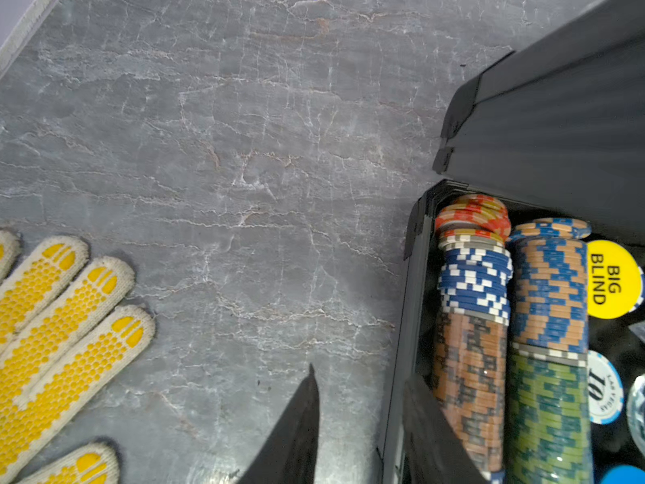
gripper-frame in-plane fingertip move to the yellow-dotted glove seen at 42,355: 19 cm left, 5 cm down
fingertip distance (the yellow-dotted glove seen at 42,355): 20 cm
